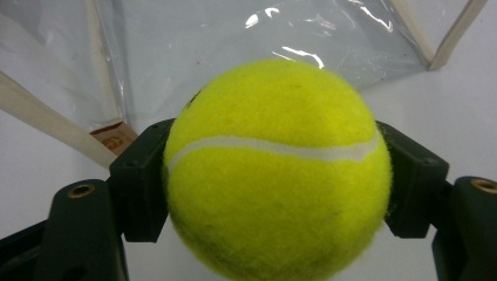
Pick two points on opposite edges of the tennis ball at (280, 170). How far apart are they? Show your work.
Actual size ≈ 6.3 cm
Opposite edges: (164, 170), (389, 170)
Apparent size = 389 - 164 = 225 px
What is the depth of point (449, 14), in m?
0.20
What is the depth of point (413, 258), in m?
0.15
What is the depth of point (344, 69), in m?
0.20
